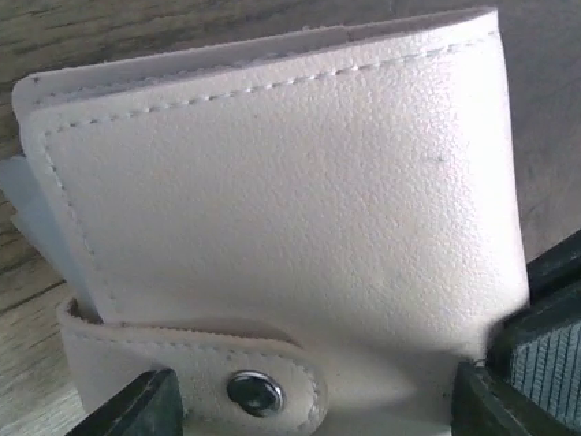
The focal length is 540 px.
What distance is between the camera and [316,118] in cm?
7.7

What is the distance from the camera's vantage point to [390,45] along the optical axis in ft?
0.239

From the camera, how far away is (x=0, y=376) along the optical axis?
0.494 feet

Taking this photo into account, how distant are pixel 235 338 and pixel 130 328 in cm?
1.8

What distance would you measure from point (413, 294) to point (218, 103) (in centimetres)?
4.3

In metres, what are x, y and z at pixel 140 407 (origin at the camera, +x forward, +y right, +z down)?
(0.079, -0.022, 0.028)

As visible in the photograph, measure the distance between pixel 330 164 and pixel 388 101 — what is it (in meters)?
0.012

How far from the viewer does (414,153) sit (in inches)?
3.06

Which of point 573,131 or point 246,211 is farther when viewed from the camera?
point 573,131

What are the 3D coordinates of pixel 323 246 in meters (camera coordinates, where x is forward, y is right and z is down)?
(0.084, 0.005, 0.004)

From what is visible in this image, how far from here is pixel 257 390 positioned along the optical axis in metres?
0.089

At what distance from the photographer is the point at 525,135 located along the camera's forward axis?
342 mm

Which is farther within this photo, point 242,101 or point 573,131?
point 573,131

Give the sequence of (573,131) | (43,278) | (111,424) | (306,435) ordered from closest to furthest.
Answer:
1. (111,424)
2. (306,435)
3. (43,278)
4. (573,131)

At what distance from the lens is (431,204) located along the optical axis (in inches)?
3.17

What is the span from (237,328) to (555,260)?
0.202 feet

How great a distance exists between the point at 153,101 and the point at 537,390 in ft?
0.259

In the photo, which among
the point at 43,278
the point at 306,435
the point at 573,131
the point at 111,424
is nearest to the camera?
the point at 111,424

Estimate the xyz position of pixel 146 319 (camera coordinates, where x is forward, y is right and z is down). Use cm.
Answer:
(9.4, -2.5, 1.7)

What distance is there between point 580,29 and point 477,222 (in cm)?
41.2

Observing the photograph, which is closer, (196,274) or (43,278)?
(196,274)

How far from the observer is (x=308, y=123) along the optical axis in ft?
0.253

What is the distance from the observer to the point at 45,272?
6.27 inches
